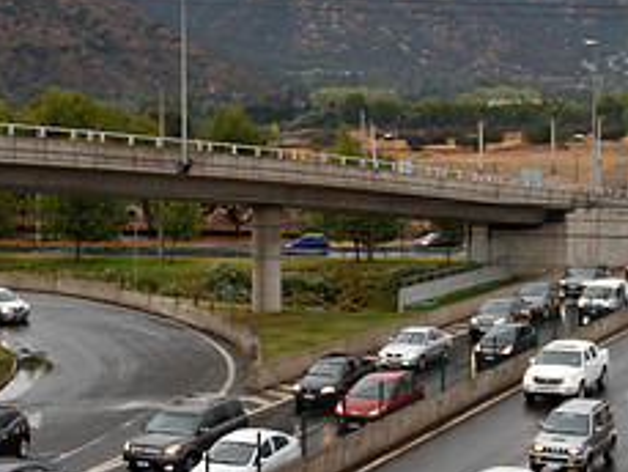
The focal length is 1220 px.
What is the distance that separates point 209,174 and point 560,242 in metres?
30.1

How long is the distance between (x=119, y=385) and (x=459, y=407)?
13.6 meters

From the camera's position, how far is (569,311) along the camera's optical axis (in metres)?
56.3

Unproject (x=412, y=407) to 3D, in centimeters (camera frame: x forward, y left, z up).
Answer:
(3457, -280, -489)

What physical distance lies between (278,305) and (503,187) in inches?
730

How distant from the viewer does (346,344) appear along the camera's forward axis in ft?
157

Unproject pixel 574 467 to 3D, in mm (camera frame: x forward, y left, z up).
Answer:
(28798, -6160, -5503)

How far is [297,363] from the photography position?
44.7 m

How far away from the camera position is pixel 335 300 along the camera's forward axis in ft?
250

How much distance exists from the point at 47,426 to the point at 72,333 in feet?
66.0

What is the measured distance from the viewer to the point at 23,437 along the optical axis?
32.5 m

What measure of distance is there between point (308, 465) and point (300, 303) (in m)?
47.3

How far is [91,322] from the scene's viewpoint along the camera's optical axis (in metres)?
60.5

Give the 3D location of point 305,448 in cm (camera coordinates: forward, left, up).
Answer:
(2954, 21, -520)

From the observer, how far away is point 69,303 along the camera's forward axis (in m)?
68.1

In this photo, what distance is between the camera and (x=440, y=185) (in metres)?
69.7

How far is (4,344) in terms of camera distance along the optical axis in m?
54.0

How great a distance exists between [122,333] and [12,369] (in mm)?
9093
